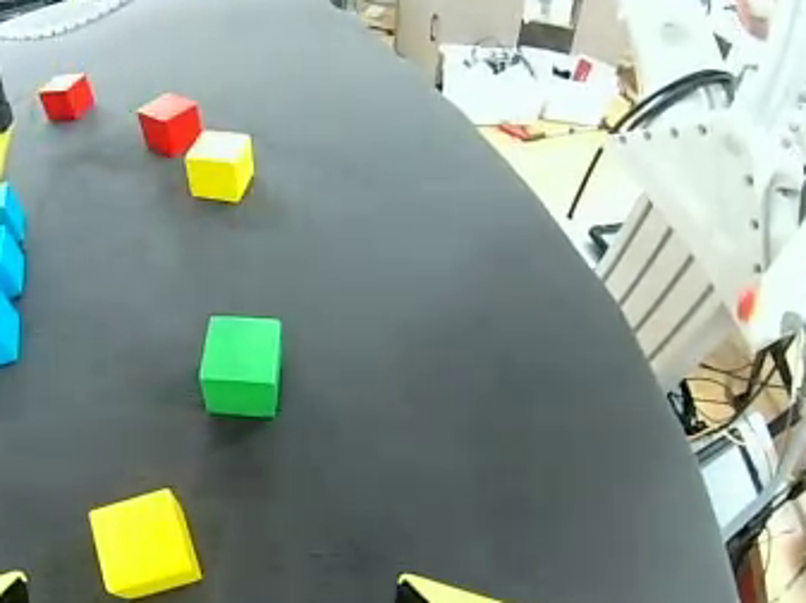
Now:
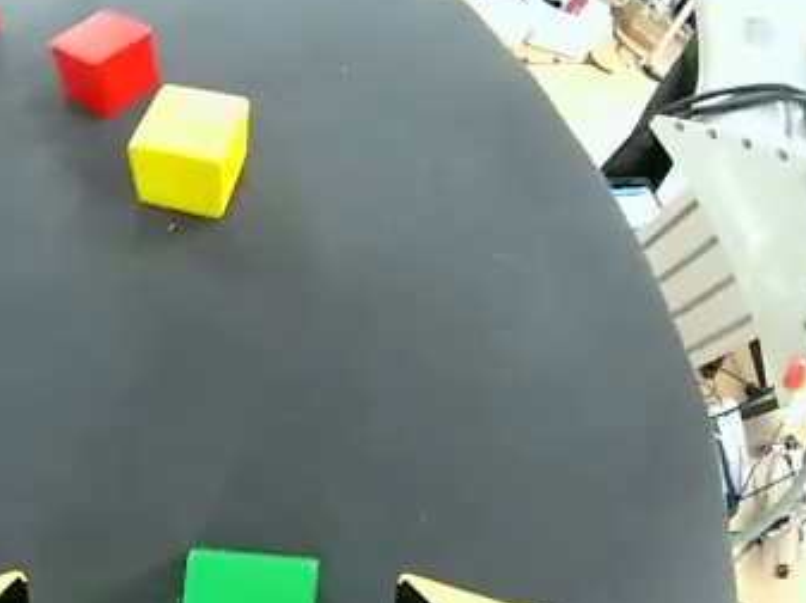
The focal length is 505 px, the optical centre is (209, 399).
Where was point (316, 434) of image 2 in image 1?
[291, 297]
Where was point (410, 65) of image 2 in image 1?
[364, 115]
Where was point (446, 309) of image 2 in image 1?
[375, 239]
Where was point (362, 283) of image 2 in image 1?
[321, 228]
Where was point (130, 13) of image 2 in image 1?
[182, 94]
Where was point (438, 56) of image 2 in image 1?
[387, 107]
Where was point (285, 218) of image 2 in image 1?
[276, 200]
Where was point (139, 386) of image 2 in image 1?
[189, 278]
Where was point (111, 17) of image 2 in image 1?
[172, 96]
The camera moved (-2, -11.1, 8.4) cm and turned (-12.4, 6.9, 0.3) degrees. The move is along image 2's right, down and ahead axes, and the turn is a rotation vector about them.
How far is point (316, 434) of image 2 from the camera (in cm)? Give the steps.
Same point in image 1: (291, 297)
Lens distortion: small
With the camera's turn undone = (291, 297) rotated by (12.4, -6.9, -0.3) degrees = (232, 178)
Disparity in y = 178 - 434 = -256 px
Pixels from centre = 178 - 399 = -221 px
Depth = (focal length × move down - pixels from centre × move ahead) / disparity = (505 × (-11.1) - (-221) × 8.4) / (-256) = (-5605.5 - (-1856.4)) / (-256) = -3749.1 / (-256) = 14.6 cm
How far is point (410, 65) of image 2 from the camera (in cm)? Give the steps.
Same point in image 1: (364, 115)
Lens distortion: too large to triangulate
Depth ≈ 19.0 cm
